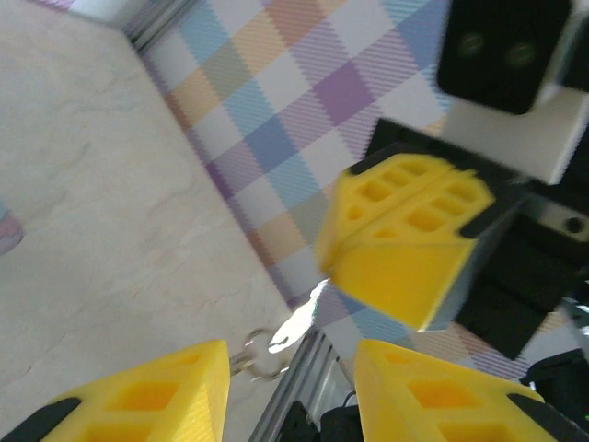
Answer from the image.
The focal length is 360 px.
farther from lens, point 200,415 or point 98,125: Point 98,125
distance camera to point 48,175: 0.42 metres
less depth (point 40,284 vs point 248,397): Point 40,284
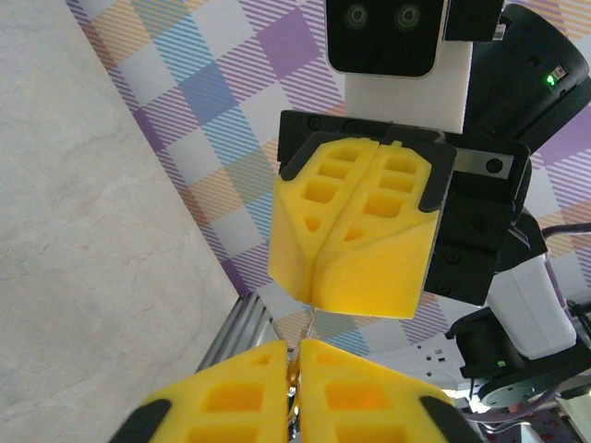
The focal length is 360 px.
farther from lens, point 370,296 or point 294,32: Point 294,32
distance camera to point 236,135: 0.70 metres
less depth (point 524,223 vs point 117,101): Point 524,223
